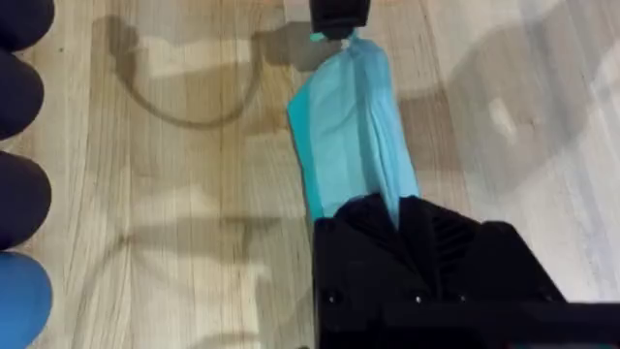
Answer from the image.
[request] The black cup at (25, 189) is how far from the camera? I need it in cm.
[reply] Around 25.1 cm.
